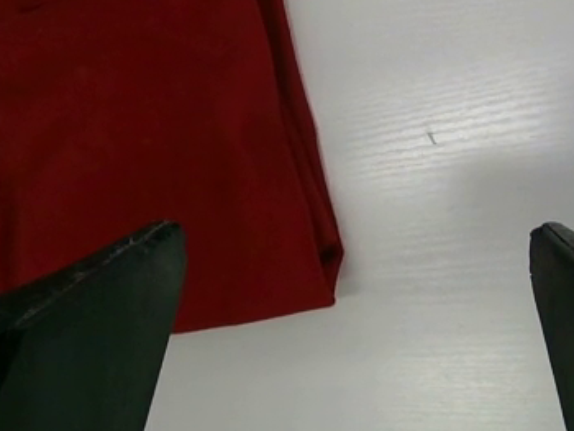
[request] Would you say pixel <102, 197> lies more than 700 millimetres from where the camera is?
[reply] nope
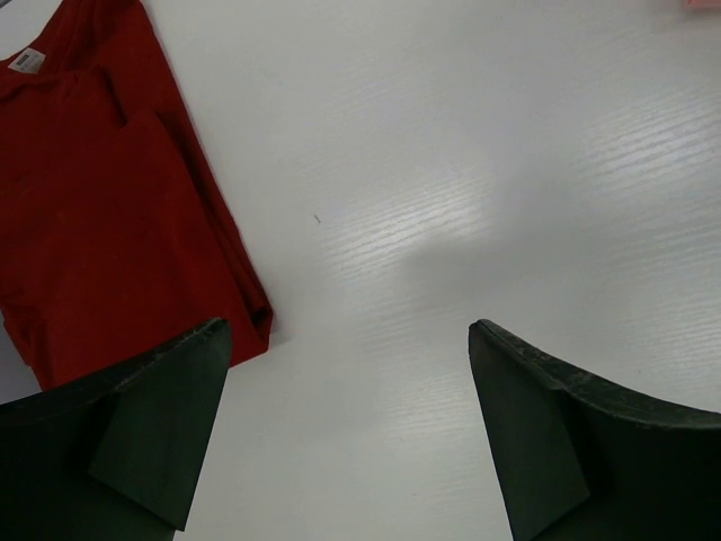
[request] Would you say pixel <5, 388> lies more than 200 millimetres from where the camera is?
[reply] yep
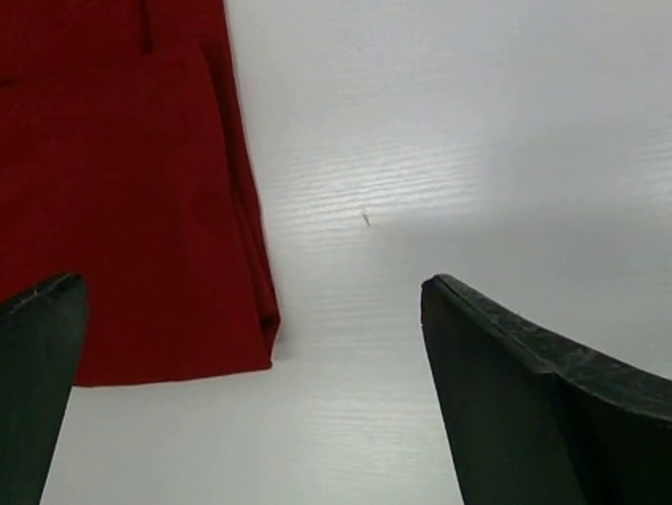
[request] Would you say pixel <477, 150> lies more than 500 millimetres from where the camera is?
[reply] nope
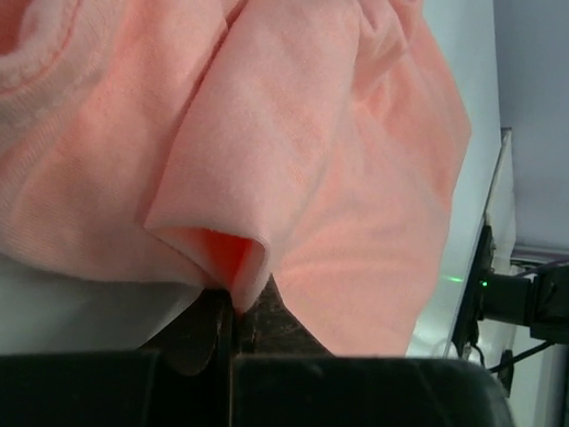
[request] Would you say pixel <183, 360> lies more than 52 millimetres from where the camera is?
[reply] yep
